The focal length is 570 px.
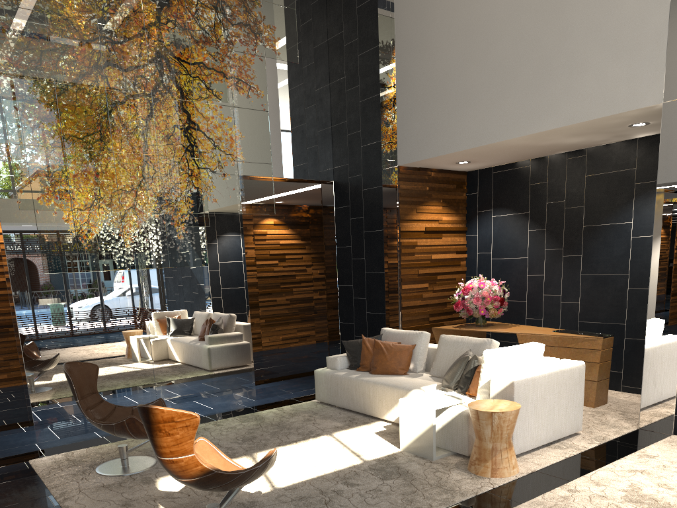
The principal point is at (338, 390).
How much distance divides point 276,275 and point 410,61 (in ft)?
17.1

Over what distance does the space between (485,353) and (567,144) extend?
318cm

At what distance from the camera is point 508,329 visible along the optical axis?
7040 mm

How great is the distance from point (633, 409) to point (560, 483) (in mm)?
2383

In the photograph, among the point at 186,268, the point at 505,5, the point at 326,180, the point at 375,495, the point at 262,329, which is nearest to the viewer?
the point at 375,495

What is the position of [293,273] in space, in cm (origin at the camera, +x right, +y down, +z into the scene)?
(-90, -237, 1150)

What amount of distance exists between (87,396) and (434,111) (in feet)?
16.2

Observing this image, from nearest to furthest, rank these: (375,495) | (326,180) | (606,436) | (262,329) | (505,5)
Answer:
(375,495) → (606,436) → (505,5) → (326,180) → (262,329)

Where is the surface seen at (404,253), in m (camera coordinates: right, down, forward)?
(0.87, -1.81, 7.50)

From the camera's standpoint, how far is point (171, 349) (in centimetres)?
721

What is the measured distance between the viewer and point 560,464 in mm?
4498

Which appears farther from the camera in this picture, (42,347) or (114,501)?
(42,347)

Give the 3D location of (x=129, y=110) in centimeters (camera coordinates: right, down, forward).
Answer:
(-207, -277, 564)

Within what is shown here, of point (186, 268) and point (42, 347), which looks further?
point (186, 268)

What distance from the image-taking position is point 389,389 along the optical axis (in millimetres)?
5707

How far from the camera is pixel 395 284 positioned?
7.61 metres

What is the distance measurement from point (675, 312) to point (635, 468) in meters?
1.53

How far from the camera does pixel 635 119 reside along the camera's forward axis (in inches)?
207

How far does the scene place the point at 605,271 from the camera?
6626mm

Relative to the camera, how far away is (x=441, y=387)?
5292 millimetres

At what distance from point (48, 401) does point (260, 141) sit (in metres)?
3.81

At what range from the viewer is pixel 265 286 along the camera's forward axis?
1118 cm

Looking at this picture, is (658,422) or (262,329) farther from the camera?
(262,329)
